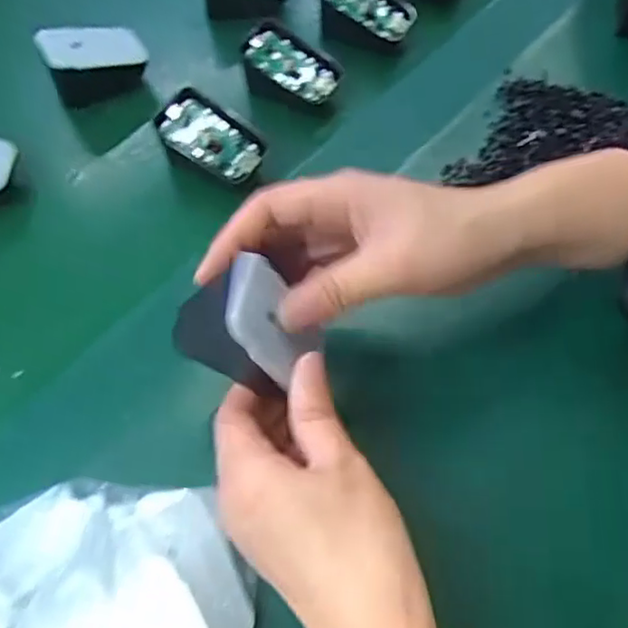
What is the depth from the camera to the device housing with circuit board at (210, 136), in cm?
41.5
